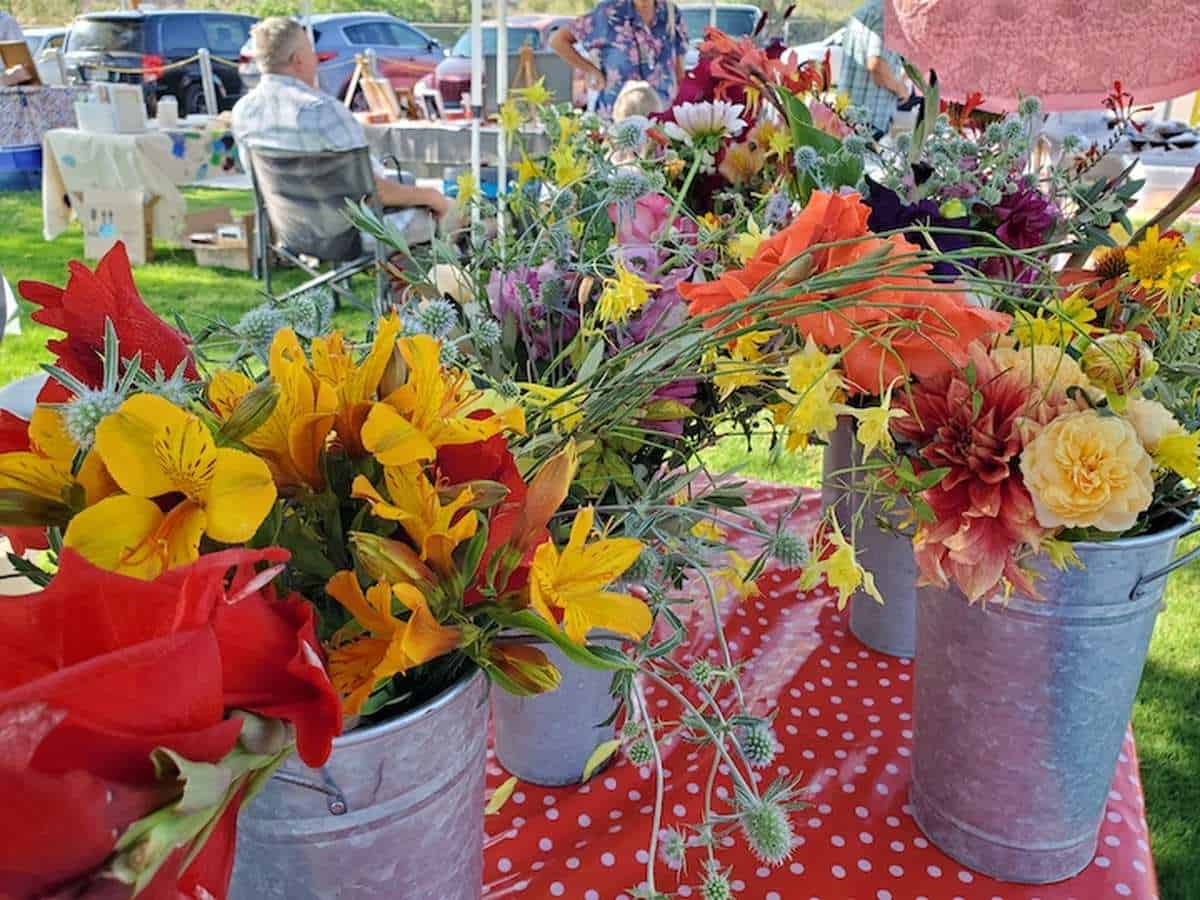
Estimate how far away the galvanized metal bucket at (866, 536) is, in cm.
76.7
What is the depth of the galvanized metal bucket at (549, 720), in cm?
60.4
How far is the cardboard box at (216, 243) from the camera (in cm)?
419.1
